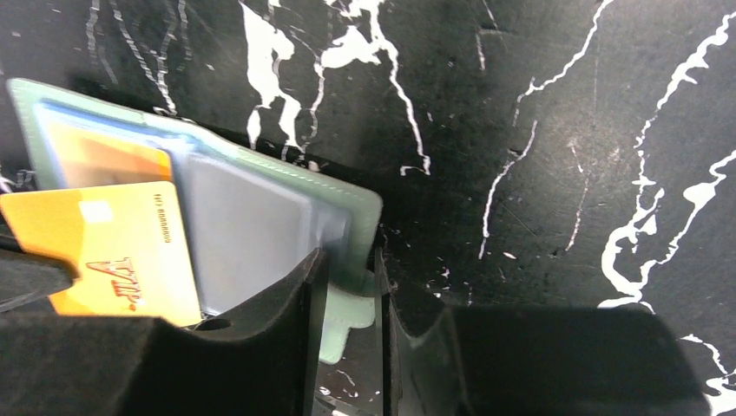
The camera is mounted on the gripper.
Query: How far would I have to move to get from the surface at (504, 49) to the surface at (424, 73) in a straight line (m)?
Result: ~0.023m
Query: Camera distance of the surface at (221, 341) (m)?
Result: ~0.047m
Query: What is the Euclidean distance between the surface at (601, 22) and the surface at (3, 203) (m)?
Result: ~0.192m
